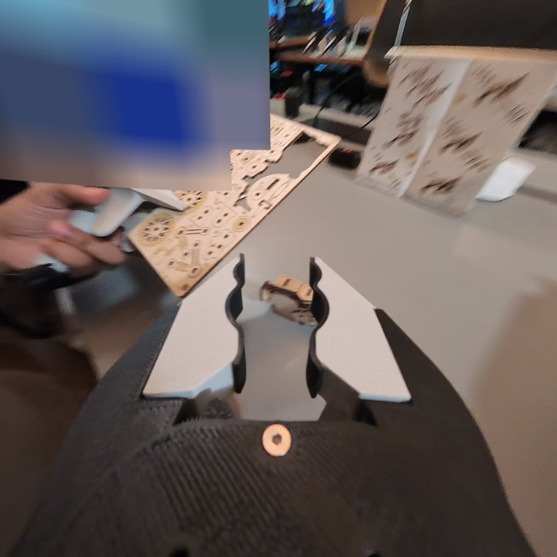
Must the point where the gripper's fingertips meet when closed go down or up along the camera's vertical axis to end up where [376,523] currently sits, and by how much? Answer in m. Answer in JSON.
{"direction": "down", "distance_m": 0.056}

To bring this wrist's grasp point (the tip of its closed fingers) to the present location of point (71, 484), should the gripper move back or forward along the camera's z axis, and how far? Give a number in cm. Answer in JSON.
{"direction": "back", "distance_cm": 10.6}

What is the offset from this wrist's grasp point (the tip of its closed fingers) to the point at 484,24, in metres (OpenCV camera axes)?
(0.241, -0.283, 0.121)

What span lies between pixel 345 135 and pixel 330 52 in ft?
5.70

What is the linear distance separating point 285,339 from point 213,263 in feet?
0.33

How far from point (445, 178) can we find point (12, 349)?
52.7 centimetres

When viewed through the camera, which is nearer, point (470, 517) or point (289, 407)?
point (470, 517)

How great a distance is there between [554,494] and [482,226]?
0.28m

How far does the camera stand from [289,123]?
0.20m

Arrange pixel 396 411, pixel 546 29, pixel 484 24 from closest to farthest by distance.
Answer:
pixel 396 411, pixel 546 29, pixel 484 24

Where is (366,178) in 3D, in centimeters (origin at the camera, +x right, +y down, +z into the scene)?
(14.8, -16.8, 39.3)

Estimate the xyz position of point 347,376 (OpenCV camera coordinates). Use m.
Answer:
(0.020, 0.028, 0.067)

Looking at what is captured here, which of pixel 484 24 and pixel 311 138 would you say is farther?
pixel 484 24

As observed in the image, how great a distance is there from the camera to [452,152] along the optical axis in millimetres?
308

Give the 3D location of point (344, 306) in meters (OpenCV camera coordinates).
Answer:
(0.026, 0.011, 0.093)

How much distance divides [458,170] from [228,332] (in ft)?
1.24

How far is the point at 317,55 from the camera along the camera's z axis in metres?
1.71

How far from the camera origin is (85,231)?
0.694 feet

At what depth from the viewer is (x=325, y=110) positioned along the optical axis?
2.356 ft

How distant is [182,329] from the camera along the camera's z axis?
0.268 ft

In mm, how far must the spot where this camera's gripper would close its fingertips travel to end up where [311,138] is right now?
121

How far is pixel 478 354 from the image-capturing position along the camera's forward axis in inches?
7.76

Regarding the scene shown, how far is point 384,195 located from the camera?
37.5 cm

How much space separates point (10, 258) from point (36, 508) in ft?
0.65

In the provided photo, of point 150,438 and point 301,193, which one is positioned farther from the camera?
point 301,193

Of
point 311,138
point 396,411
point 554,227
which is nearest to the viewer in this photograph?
point 396,411

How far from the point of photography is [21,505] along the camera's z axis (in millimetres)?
124
